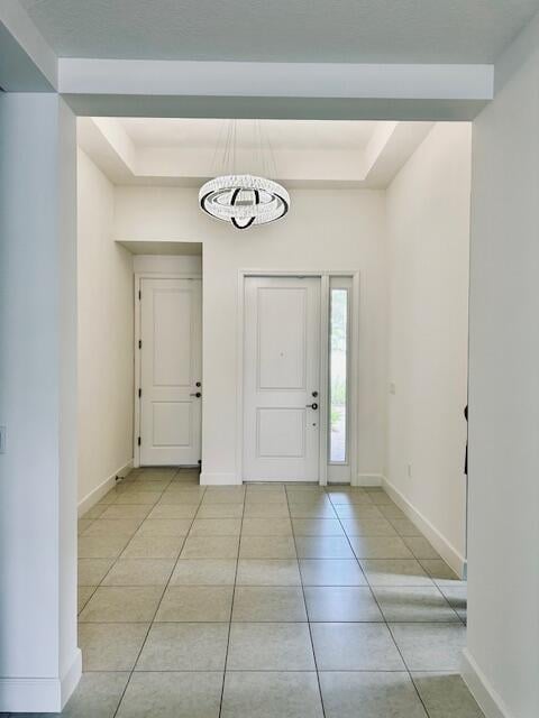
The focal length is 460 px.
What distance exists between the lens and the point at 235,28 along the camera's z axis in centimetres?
162

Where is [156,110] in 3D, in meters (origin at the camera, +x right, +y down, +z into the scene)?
(-0.48, -1.05, 1.94)

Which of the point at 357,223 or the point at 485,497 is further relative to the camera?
the point at 357,223

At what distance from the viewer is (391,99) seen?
1830 millimetres

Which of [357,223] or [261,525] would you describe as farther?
[357,223]

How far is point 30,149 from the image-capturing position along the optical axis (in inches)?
70.6

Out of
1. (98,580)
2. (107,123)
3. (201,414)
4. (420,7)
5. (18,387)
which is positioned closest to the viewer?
(420,7)

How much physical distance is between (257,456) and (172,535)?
5.09 feet

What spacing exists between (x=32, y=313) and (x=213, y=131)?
2.90m

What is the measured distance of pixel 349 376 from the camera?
479 cm

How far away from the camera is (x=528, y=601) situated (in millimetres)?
1557

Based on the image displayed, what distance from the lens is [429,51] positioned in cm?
174

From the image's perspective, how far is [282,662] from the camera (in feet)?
6.83

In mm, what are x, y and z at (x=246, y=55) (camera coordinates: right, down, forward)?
(-89, -1173, 1769)

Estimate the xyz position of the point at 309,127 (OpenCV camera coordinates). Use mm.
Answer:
(343, -1996, 3941)

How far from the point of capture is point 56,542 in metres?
1.80

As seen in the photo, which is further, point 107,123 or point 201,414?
point 201,414

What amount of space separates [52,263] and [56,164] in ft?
1.28

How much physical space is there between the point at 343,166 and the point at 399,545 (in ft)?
11.2

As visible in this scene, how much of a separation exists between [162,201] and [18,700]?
13.6 ft

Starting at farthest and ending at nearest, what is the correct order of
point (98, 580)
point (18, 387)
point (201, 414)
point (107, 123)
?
point (201, 414) → point (107, 123) → point (98, 580) → point (18, 387)

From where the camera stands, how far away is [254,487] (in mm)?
4715

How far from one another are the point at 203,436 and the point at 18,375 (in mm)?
3061
